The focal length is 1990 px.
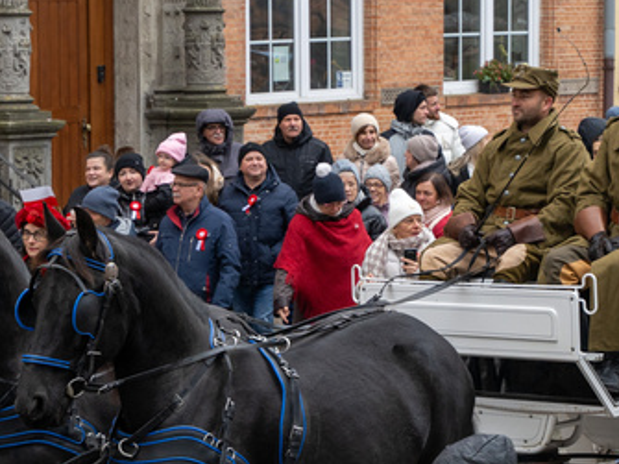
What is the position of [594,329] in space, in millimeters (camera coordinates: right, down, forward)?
(1192, 410, 8298)

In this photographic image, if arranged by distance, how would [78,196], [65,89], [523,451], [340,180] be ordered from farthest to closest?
[65,89] > [78,196] > [340,180] > [523,451]

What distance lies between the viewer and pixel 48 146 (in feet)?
57.2

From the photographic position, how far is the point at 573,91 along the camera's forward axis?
78.8 feet

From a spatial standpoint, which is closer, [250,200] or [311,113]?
[250,200]

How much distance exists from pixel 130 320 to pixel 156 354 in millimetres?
179

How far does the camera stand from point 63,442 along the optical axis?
7380 millimetres

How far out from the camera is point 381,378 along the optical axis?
777cm

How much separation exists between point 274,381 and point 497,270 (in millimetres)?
1883

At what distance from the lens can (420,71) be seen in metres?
22.0

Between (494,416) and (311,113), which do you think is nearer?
(494,416)

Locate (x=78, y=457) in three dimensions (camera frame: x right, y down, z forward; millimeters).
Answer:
(-853, 833, 7334)

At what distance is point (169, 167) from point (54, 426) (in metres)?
6.94

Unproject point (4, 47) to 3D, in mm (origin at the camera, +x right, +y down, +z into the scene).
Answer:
(-2614, -1583, 17158)

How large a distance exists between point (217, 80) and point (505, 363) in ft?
34.1

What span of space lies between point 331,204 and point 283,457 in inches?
153

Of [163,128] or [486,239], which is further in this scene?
[163,128]

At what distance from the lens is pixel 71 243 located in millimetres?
6859

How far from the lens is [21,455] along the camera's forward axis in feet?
24.3

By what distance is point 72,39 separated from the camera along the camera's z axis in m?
18.7

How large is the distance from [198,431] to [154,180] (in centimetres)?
694

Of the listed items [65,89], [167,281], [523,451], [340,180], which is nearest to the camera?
[167,281]

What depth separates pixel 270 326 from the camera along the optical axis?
800 cm
